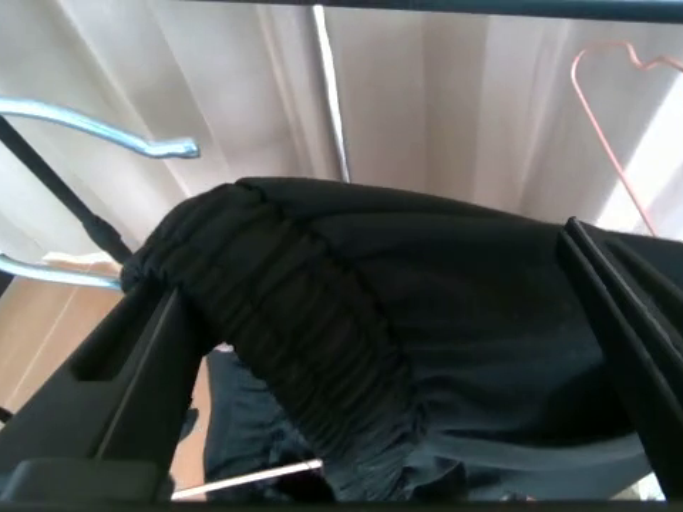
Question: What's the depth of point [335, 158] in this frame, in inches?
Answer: approx. 29.7in

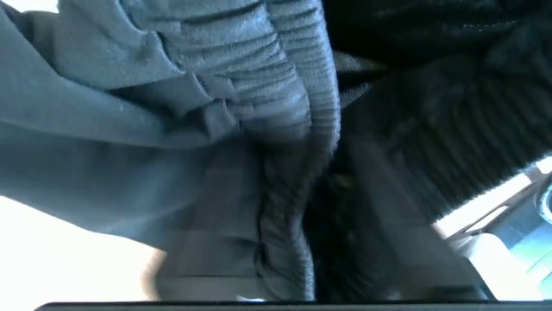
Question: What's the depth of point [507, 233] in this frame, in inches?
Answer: approx. 14.2in

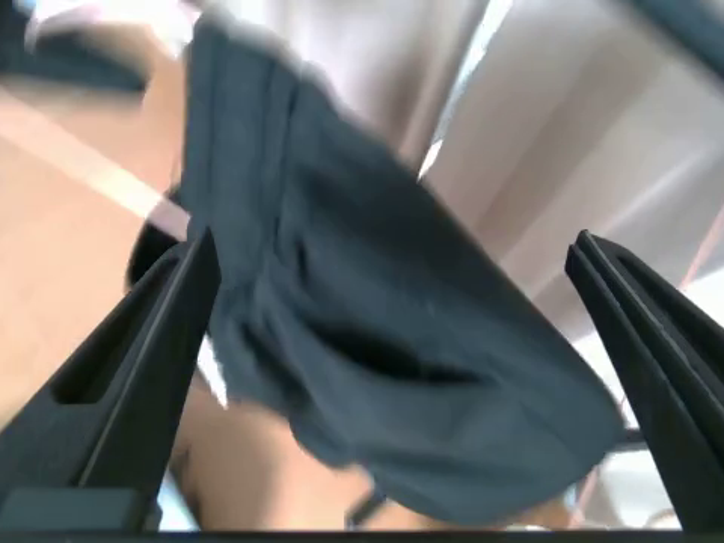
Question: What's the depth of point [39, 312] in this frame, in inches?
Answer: approx. 49.2in

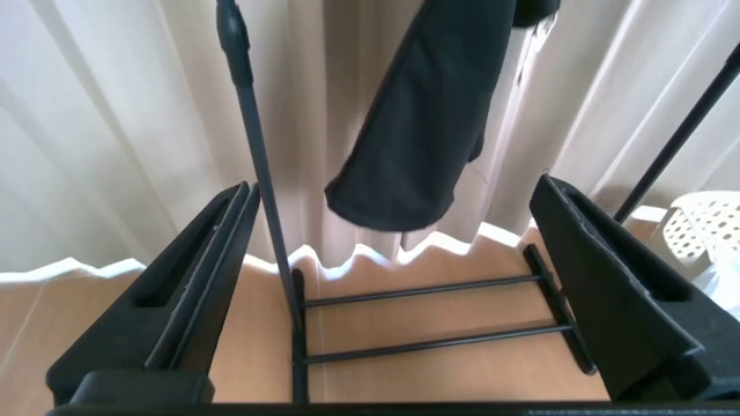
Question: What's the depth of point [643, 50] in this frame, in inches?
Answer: approx. 30.6in

